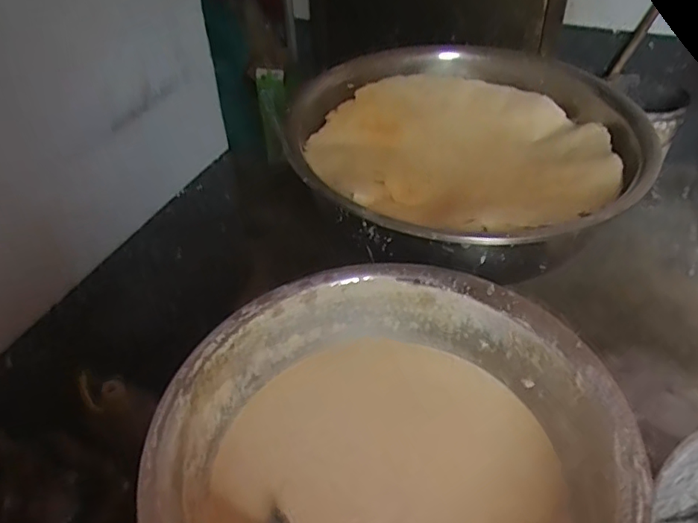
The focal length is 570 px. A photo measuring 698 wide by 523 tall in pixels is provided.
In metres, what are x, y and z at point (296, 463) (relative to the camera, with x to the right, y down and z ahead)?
(-0.082, 0.316, 0.886)

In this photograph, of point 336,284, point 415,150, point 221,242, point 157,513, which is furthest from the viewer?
point 221,242

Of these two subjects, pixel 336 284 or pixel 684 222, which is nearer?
pixel 336 284

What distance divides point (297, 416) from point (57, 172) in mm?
516

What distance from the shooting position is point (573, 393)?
2.356ft

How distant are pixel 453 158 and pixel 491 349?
0.437 m

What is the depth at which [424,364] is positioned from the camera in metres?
0.892

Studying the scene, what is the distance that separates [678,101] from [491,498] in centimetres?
158.3

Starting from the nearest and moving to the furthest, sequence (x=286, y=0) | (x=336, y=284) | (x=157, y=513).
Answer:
1. (x=157, y=513)
2. (x=336, y=284)
3. (x=286, y=0)

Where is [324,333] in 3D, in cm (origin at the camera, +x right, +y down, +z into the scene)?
(-3.7, 11.1, 87.7)

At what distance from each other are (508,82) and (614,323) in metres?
0.748

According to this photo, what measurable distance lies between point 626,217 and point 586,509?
1433 mm

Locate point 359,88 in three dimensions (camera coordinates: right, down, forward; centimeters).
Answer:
(2.3, -36.6, 119.9)

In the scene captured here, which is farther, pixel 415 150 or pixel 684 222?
pixel 684 222

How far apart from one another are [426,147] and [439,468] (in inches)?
24.20

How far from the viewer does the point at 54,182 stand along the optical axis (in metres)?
0.592

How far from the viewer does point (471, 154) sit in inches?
44.45

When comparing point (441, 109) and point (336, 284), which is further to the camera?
point (441, 109)

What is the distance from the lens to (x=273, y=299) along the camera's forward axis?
32.00 inches

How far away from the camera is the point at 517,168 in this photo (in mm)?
1107

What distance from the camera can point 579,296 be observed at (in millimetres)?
1582

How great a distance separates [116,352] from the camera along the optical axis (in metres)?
1.431

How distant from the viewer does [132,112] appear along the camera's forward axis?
1.177 meters
